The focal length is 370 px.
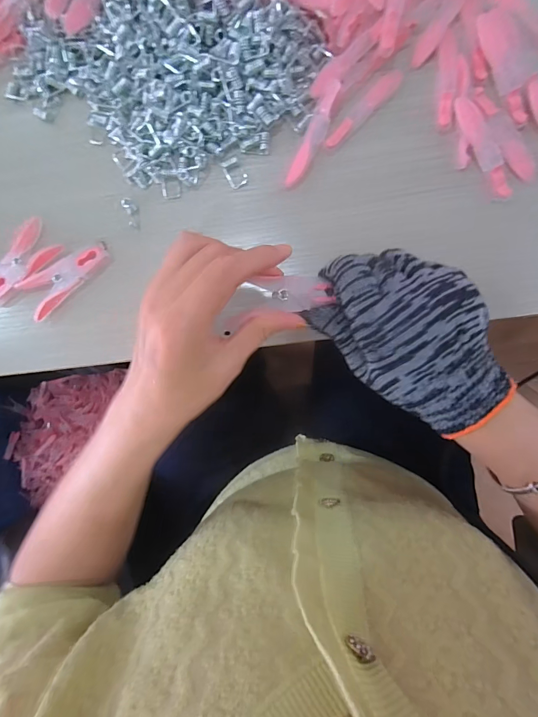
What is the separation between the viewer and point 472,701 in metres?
0.148

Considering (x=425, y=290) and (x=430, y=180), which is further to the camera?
(x=430, y=180)

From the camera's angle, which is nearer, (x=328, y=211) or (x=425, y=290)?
(x=425, y=290)

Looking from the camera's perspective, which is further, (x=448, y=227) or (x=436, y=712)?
(x=448, y=227)

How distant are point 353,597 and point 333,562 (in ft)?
0.075

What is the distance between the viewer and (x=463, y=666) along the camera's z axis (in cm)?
16.0

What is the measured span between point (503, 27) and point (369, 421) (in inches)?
14.20

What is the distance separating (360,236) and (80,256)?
227 millimetres

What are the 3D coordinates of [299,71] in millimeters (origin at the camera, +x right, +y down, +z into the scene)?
(23, -220, 282)

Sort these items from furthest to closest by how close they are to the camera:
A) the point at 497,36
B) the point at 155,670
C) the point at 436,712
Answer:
1. the point at 497,36
2. the point at 155,670
3. the point at 436,712

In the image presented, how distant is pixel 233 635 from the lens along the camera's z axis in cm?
18.3

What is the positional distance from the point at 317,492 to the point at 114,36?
1.264 feet

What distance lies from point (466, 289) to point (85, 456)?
280mm

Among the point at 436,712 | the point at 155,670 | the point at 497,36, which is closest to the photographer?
the point at 436,712

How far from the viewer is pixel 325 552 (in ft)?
0.739

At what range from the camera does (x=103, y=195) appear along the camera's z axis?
30.4 centimetres

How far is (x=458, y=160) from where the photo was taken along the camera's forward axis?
0.273 m

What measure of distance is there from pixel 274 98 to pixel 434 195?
142mm

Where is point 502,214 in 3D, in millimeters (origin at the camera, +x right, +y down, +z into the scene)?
(172, -106, 272)

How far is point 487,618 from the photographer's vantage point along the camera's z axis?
180 mm

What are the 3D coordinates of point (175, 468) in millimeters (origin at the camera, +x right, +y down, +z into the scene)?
(-125, 147, 492)

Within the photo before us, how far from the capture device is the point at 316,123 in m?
0.277

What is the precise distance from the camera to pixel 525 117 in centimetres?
26.5
